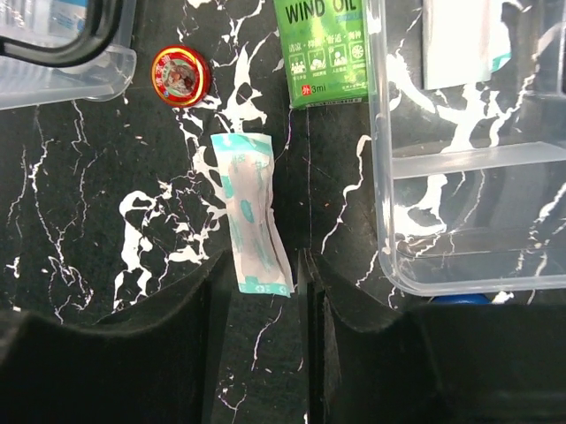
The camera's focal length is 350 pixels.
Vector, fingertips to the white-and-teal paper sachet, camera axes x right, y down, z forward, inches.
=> [-0.4, -1.7, 0.4]
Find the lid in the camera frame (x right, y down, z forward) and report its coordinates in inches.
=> [-1.8, -2.5, 5.9]
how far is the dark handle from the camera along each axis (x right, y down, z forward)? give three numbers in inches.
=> [-1.8, -2.0, 3.4]
